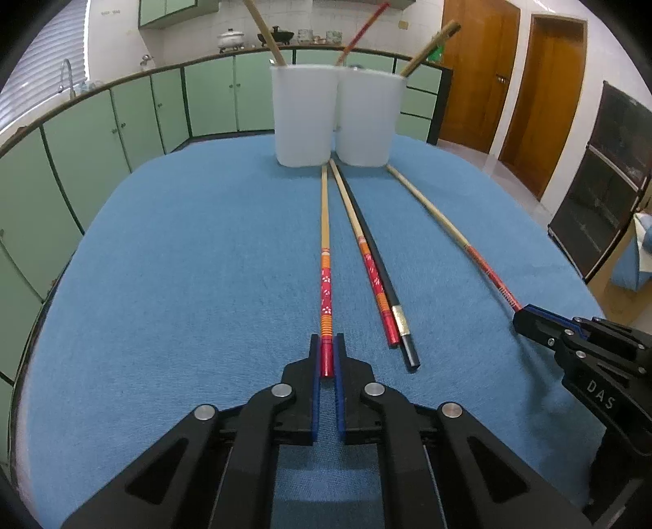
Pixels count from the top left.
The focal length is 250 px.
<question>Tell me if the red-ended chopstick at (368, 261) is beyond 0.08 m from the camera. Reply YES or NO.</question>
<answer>YES</answer>
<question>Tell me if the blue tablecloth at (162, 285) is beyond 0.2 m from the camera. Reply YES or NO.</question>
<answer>NO</answer>
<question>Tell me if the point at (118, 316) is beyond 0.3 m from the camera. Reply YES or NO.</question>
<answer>NO</answer>
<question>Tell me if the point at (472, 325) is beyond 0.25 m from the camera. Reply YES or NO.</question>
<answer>NO</answer>
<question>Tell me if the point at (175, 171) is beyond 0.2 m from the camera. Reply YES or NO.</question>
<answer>YES</answer>
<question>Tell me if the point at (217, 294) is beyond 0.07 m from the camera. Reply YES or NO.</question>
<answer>YES</answer>
